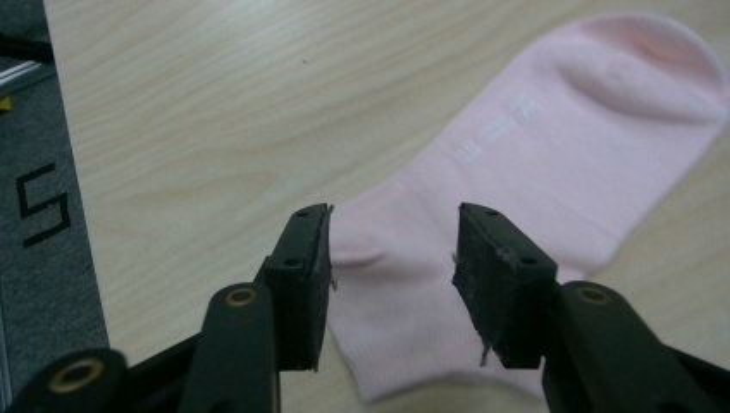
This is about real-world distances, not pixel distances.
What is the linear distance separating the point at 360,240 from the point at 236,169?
0.209ft

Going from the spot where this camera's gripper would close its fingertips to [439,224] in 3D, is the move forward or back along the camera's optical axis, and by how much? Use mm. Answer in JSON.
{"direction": "forward", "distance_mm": 33}

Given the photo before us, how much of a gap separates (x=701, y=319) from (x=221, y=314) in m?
0.155

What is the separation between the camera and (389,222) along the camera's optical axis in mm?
148

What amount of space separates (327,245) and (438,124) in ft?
0.296

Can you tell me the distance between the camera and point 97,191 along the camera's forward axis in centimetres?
16.5

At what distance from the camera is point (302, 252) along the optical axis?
76 millimetres

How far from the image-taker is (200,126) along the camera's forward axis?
6.73 inches

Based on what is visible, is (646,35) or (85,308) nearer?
(646,35)

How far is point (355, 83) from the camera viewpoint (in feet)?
0.561

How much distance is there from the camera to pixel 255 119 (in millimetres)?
169

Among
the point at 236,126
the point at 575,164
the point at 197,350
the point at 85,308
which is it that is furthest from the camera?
the point at 85,308

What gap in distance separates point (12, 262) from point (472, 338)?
3.669 ft

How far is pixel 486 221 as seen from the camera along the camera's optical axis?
8.9cm

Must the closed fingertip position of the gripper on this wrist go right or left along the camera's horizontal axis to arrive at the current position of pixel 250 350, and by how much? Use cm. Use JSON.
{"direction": "left", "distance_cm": 2.6}

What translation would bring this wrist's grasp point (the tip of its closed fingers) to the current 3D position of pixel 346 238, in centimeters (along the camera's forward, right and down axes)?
(3.2, -1.7, 0.5)

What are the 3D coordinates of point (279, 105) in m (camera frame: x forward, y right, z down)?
(0.171, -0.039, -0.046)

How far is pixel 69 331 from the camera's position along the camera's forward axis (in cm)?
79.3

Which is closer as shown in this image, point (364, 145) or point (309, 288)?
point (309, 288)

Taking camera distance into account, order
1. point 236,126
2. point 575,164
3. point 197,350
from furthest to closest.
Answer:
1. point 236,126
2. point 575,164
3. point 197,350

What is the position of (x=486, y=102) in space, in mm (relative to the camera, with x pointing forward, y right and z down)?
(161, 53, -45)

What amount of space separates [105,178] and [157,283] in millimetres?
58

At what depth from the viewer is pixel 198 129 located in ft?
0.560

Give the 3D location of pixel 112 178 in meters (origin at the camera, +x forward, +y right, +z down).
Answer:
(0.166, -0.113, -0.013)

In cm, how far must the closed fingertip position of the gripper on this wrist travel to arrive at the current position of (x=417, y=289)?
3.6

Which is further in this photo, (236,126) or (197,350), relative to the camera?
(236,126)

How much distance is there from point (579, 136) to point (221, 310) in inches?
5.92
